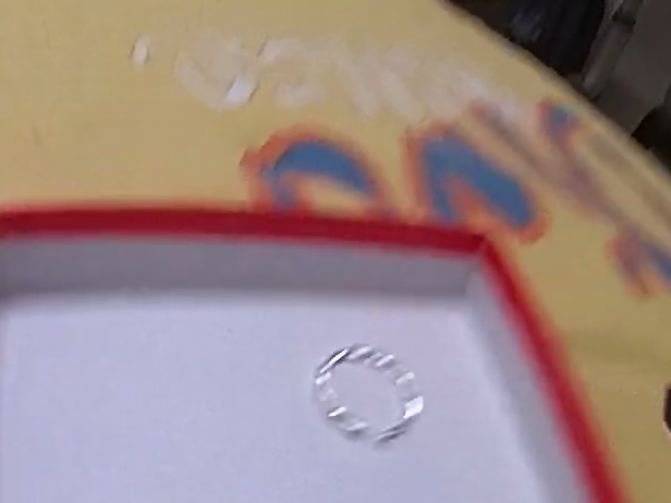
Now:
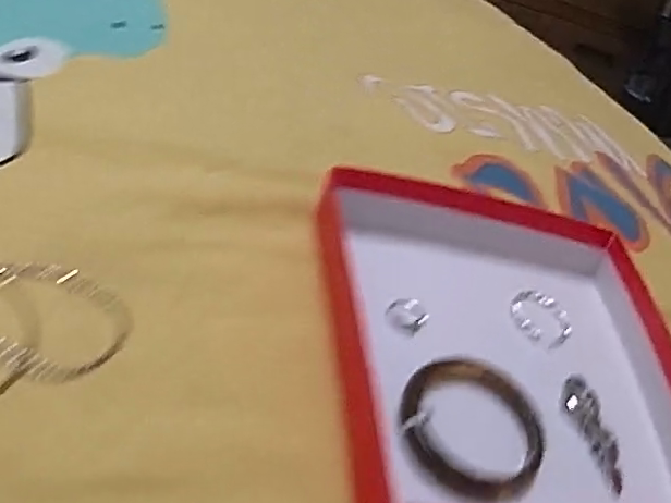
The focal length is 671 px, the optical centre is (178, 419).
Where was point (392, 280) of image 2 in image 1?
[96, 376]
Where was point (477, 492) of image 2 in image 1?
out of view
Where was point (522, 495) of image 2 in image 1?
out of view
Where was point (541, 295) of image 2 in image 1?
[370, 351]
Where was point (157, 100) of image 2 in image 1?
out of view
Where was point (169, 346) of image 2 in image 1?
out of view
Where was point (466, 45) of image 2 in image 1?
out of view
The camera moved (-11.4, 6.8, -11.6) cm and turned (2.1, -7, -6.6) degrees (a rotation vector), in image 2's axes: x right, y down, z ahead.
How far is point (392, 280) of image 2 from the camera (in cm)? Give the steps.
Same point in image 1: (96, 376)
Lens distortion: too large to triangulate
Depth ≈ 34.5 cm
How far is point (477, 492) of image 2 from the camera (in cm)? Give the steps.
Same point in image 1: out of view, so can't triangulate
Depth ≈ 27.4 cm
